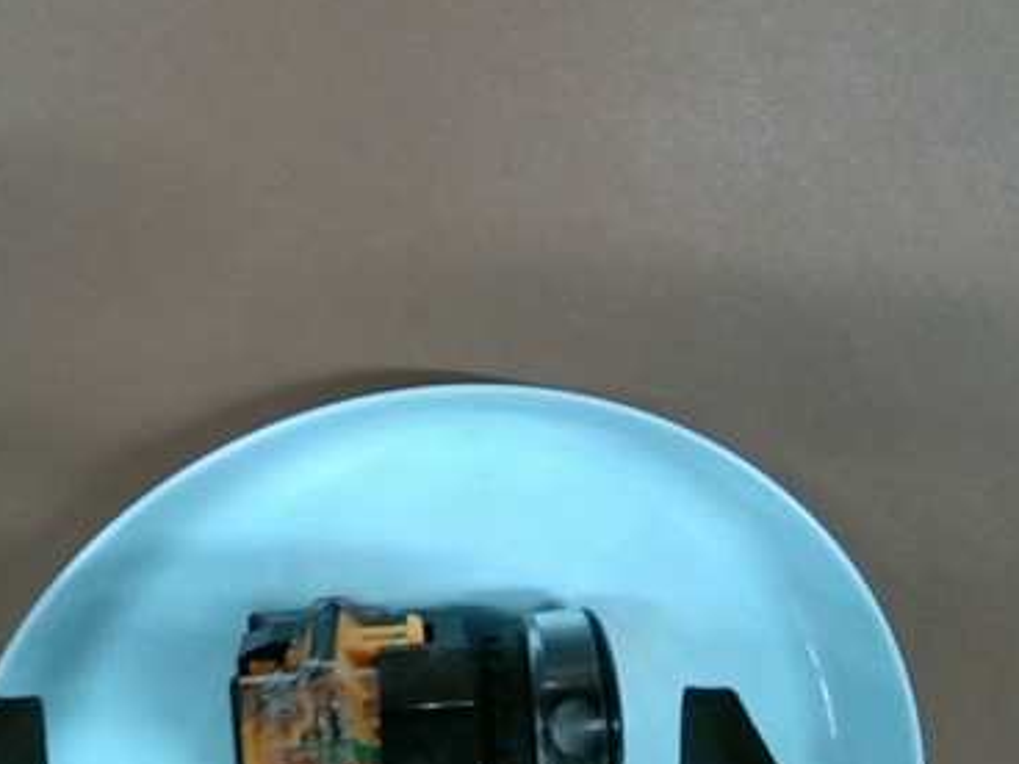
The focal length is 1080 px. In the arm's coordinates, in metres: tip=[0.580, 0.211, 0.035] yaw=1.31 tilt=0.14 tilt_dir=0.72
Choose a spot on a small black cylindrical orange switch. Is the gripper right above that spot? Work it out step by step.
Small black cylindrical orange switch: pixel (411, 726)
Where the gripper would land: (363, 642)
Gap right in the image ≈ 0.007 m
Gap up in the image ≈ -0.011 m
Image right, in the arm's axes = (cos(yaw), sin(yaw)) = (cos(1.31), sin(1.31)) = (0.258, 0.966)
Image up, in the arm's axes = (-sin(yaw), cos(yaw)) = (-0.966, 0.258)
Move = gap right · image right + gap up · image up = 0.007 · (0.258, 0.966) + (-0.011) · (-0.966, 0.258) = (0.012, 0.004) m
Target = tip + move = (0.580, 0.211) + (0.012, 0.004) = (0.592, 0.215) m
Distance to move = √(0.012² + 0.004²) = 0.013 m
Lined up (within 0.02 m)? 0.013 < 0.02, so yes
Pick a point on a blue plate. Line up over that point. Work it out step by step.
Blue plate: pixel (762, 546)
Where the gripper would land: (363, 642)
Gap right in the image ≈ 0.077 m
Gap up in the image ≈ 0.008 m
Image right, in the arm's axes = (cos(yaw), sin(yaw)) = (cos(1.31), sin(1.31)) = (0.258, 0.966)
Image up, in the arm's axes = (-sin(yaw), cos(yaw)) = (-0.966, 0.258)
Move = gap right · image right + gap up · image up = 0.077 · (0.258, 0.966) + 0.008 · (-0.966, 0.258) = (0.012, 0.076) m
Target = tip + move = (0.580, 0.211) + (0.012, 0.076) = (0.592, 0.287) m
Distance to move = √(0.012² + 0.076²) = 0.077 m
Already lined up (within 0.02 m)? 0.077 ≥ 0.02, so no
